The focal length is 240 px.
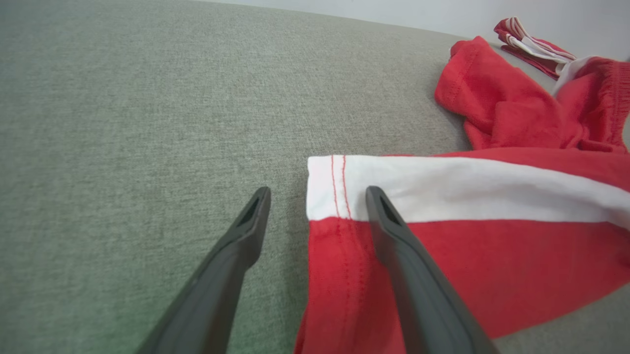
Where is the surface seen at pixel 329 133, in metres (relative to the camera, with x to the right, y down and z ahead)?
(0.010, -0.034, 0.148)

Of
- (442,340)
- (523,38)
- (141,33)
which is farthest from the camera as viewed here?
(523,38)

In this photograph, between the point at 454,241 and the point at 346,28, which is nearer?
the point at 454,241

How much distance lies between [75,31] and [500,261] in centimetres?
31.4

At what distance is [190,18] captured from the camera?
21.0cm

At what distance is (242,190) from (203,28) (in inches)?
6.88

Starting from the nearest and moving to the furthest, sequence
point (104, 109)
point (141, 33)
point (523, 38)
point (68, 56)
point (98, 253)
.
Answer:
1. point (98, 253)
2. point (104, 109)
3. point (68, 56)
4. point (141, 33)
5. point (523, 38)

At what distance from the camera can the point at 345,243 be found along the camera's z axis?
93 millimetres

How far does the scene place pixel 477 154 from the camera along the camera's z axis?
0.410ft

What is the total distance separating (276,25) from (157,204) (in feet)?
0.717

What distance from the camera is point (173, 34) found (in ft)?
0.603

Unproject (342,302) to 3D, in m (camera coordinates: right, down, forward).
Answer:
(0.010, 0.040, 0.083)

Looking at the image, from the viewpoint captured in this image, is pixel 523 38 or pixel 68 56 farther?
pixel 523 38

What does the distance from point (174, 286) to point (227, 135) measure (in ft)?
0.258

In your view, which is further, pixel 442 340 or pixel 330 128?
pixel 330 128

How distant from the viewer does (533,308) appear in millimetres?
105

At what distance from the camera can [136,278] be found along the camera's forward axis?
3.42 inches

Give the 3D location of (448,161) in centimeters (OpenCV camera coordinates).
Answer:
(6.4, -1.2, 11.1)

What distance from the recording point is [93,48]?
15.6cm

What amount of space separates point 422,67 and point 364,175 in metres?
0.198

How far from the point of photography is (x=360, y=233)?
0.097 metres

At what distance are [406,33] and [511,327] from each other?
360 millimetres

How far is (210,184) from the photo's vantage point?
0.113 meters
